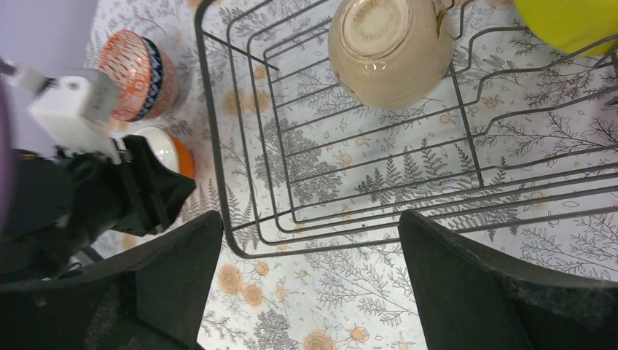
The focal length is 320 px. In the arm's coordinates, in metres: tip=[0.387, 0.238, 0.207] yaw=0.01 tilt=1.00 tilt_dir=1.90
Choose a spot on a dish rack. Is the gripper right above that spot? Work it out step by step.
Dish rack: at (482, 168)
Where the gripper would land: (398, 204)
Offset right in the image ≈ 0.079 m
Offset up in the image ≈ 0.034 m
Image right, in the arm's axes = (cos(yaw), sin(yaw)) = (cos(0.01), sin(0.01)) = (1.000, 0.010)
Image up, in the arm's axes = (-sin(yaw), cos(yaw)) = (-0.010, 1.000)
Move = offset right * image right + offset up * image up = 0.079 * (1.000, 0.010) + 0.034 * (-0.010, 1.000) = (0.079, 0.035) m
Target = tip + move = (0.387, 0.238) + (0.079, 0.035) = (0.466, 0.273) m
Distance to move = sqrt(0.079^2 + 0.035^2) = 0.086 m
Lined up (within 0.02 m)? 0.086 >= 0.02, so no
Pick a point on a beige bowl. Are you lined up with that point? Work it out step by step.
Beige bowl: at (391, 44)
Where the gripper would land: (398, 204)
Offset right in the image ≈ 0.017 m (measured parallel to the ground, though from here the point appears left of the landing spot)
Offset up in the image ≈ 0.128 m
Image right, in the arm's axes = (cos(yaw), sin(yaw)) = (cos(0.01), sin(0.01)) = (1.000, 0.010)
Image up, in the arm's axes = (-sin(yaw), cos(yaw)) = (-0.010, 1.000)
Move = offset right * image right + offset up * image up = 0.017 * (1.000, 0.010) + 0.128 * (-0.010, 1.000) = (0.016, 0.128) m
Target = tip + move = (0.387, 0.238) + (0.016, 0.128) = (0.403, 0.366) m
Distance to move = sqrt(0.016^2 + 0.128^2) = 0.129 m
Lined up (within 0.02 m)? 0.129 >= 0.02, so no
